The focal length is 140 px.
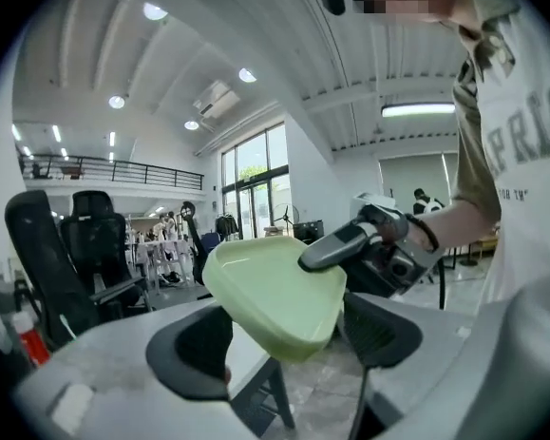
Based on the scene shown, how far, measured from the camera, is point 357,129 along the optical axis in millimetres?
2122

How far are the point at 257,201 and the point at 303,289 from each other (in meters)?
4.80

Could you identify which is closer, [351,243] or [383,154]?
[351,243]

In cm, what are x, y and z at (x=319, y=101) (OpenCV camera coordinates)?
(55.4, -155.5, 149.7)

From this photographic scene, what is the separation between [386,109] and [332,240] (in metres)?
2.09

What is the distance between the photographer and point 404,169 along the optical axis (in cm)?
225.0

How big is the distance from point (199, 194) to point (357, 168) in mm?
5876

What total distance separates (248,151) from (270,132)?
106.7cm

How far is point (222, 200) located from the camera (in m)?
5.66

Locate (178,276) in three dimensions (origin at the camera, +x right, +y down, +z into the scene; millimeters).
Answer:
(-1730, 980, 2196)

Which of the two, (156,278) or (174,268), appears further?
(174,268)

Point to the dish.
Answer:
[277, 298]

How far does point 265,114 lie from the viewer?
13.024 ft

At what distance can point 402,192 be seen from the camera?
230.2 centimetres

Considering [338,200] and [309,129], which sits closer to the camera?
[309,129]

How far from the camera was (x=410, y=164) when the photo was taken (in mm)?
2156

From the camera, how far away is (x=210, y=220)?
18.799 feet

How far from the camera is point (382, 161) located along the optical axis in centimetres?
249.4
